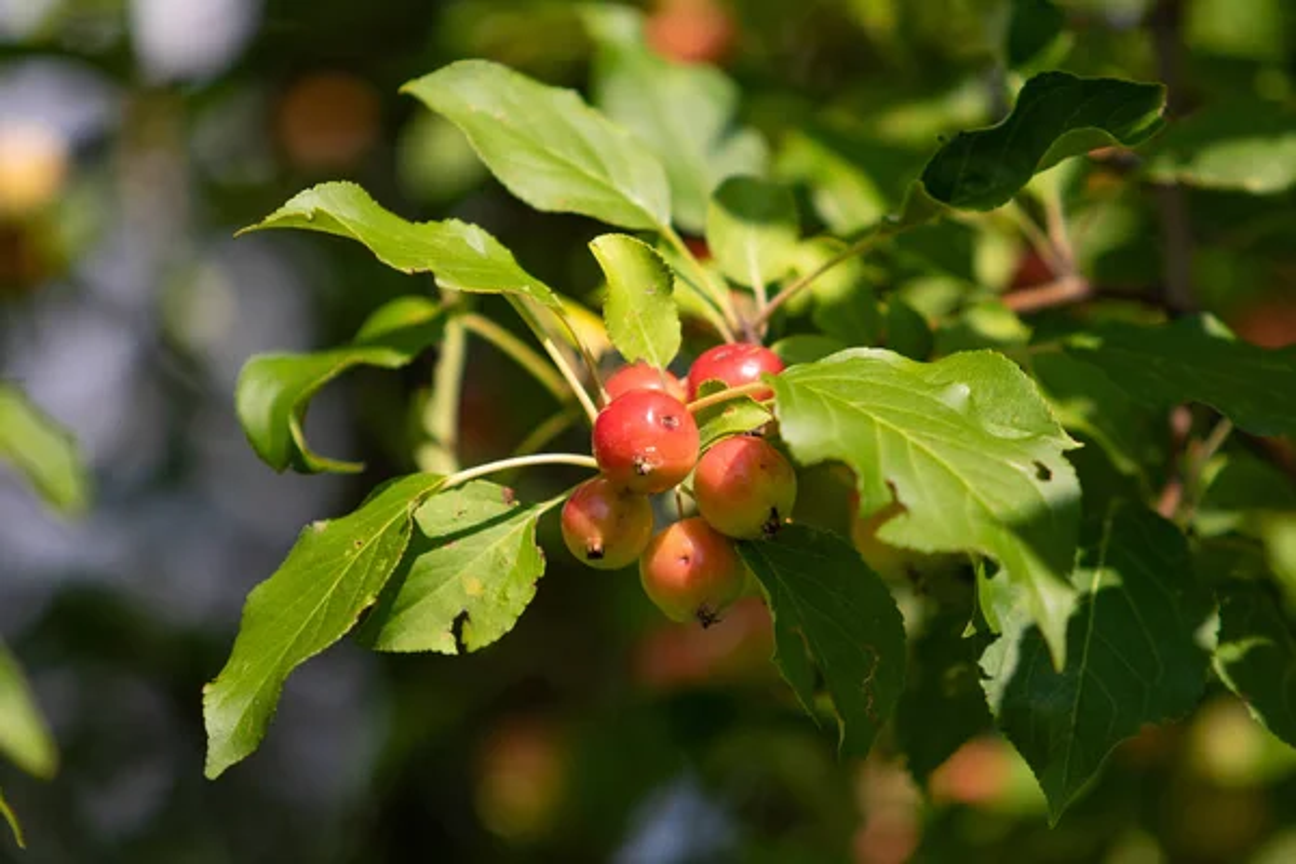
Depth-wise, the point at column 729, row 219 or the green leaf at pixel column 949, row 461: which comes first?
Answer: the green leaf at pixel column 949, row 461
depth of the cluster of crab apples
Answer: 39.5 cm
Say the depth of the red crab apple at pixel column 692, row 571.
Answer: 41.1 cm
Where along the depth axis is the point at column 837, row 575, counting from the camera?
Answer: 41.4 cm
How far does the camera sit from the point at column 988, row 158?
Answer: 43.1 cm
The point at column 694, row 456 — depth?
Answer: 40.1 cm
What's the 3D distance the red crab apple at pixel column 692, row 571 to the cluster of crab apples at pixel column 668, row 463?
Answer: 2.6 cm
